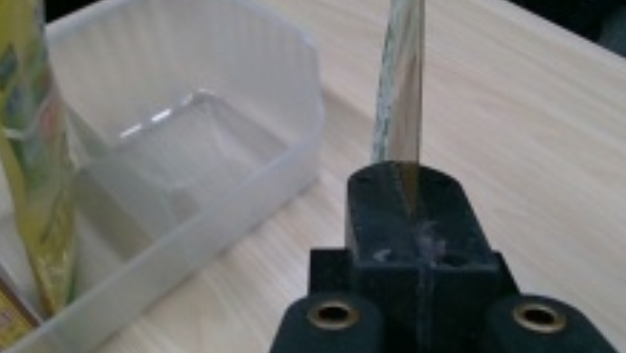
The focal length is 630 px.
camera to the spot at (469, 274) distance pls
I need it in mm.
About 76 millimeters.
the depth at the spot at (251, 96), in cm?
43.4 centimeters or so.
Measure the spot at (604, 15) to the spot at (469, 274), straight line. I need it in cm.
That's roughly 168.3 centimeters.
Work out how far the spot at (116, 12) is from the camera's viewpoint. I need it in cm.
It's 38.7 centimeters away.
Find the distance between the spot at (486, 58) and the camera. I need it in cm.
The depth is 46.7 centimeters.
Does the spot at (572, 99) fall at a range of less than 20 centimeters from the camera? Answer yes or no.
No.
